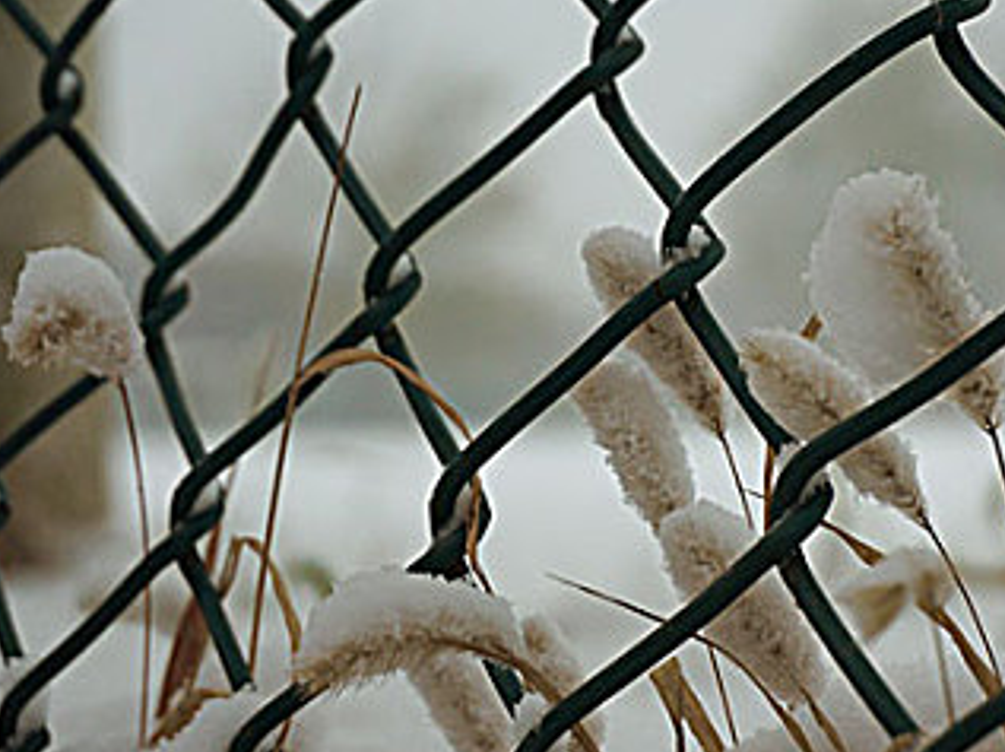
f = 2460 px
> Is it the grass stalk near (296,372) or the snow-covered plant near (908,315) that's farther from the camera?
The grass stalk.
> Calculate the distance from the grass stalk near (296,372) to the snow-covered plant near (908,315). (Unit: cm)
Approximately 15.7 centimetres.
